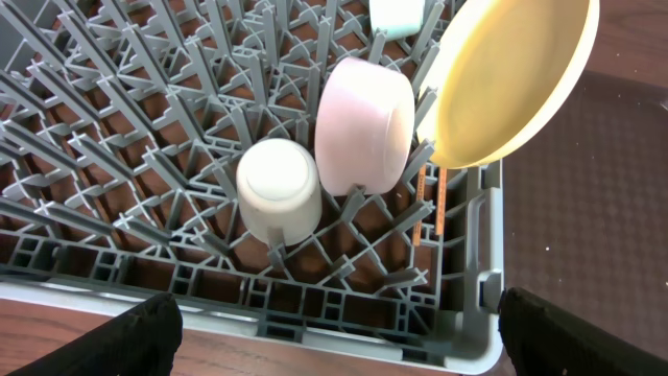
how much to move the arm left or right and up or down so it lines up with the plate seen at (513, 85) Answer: 146 mm right, then 26 mm up
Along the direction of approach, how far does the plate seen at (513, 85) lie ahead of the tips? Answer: approx. 217 mm
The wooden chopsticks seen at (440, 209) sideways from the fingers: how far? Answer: 104 mm right
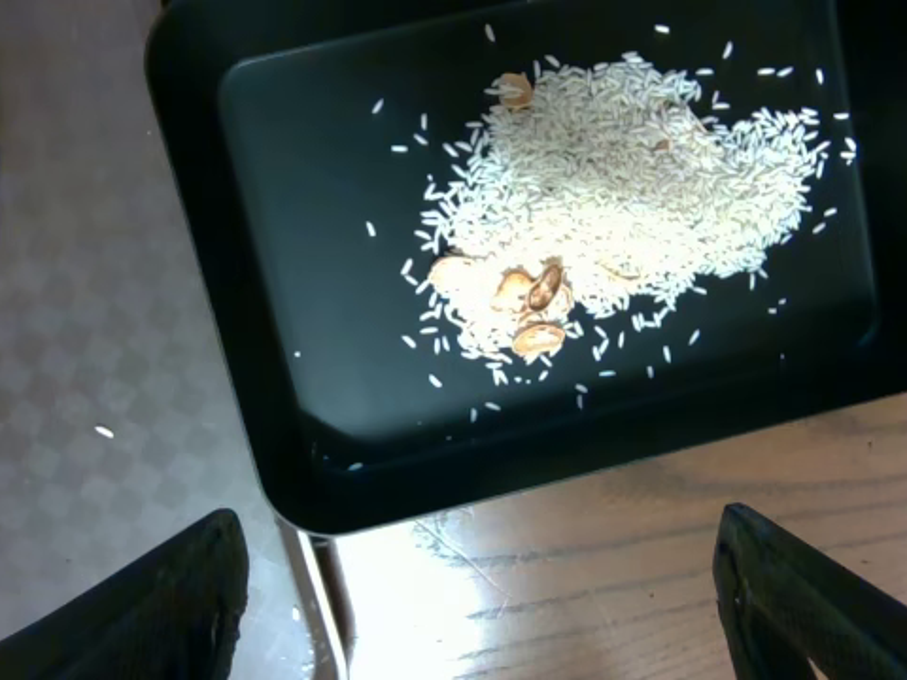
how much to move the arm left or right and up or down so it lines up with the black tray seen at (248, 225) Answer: 86 mm left, then 12 mm up
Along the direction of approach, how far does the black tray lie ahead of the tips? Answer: approx. 161 mm
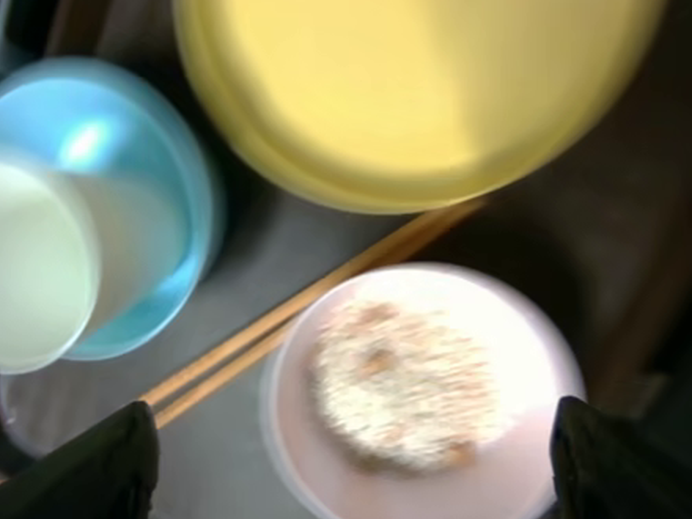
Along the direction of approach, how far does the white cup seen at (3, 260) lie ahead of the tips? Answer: approx. 91 mm
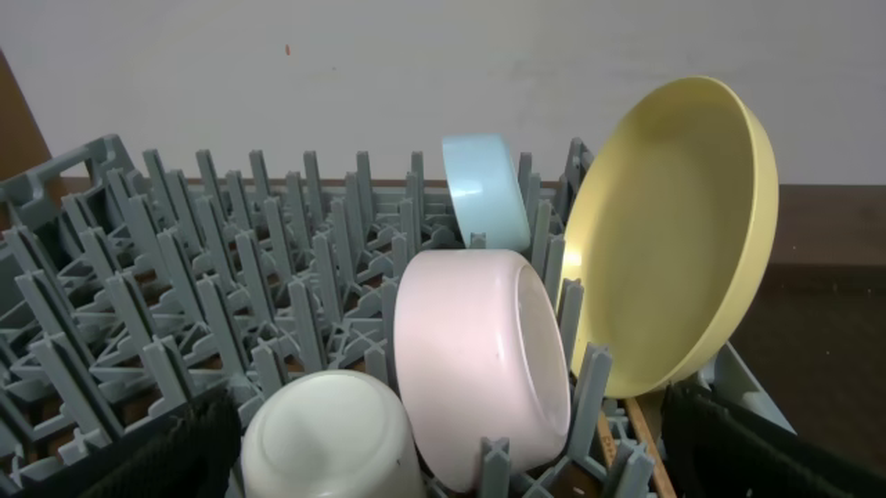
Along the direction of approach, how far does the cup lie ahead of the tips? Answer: approx. 38 mm
